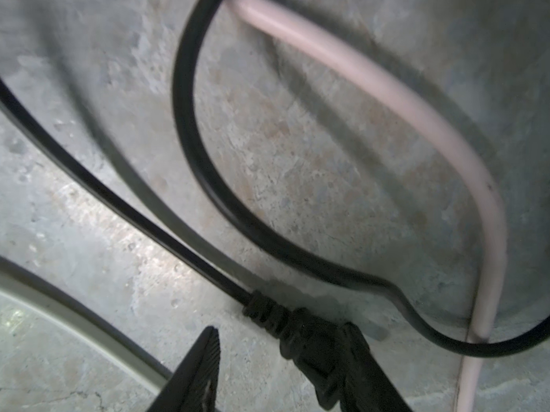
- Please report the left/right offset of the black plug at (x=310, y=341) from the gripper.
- 0.014 m right
